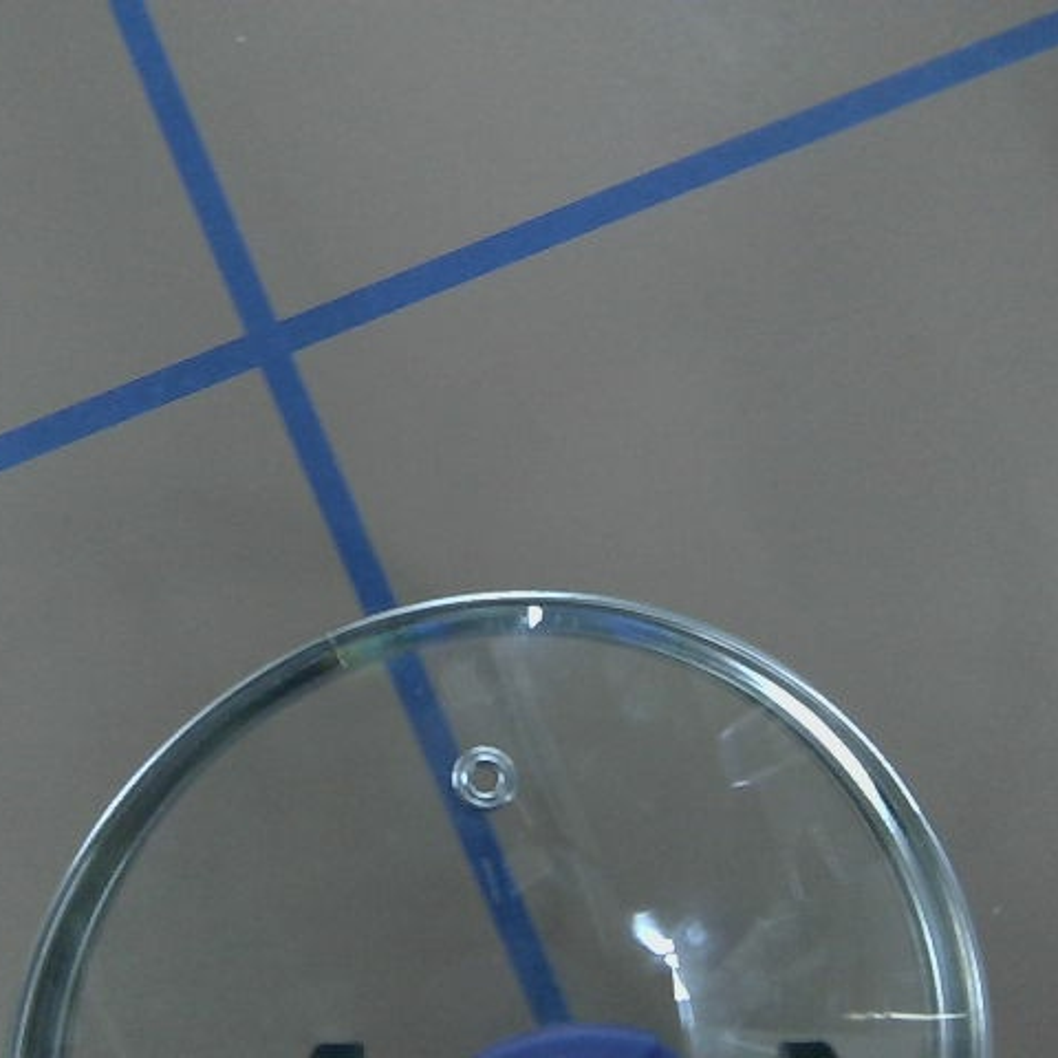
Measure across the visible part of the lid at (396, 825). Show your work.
Actual span ≈ 16.1 cm
Edges: (98, 825), (926, 825)
Span in the image = 926 − 98 = 828 px
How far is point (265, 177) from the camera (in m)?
0.302
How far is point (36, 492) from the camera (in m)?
0.299
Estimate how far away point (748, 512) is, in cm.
29.9
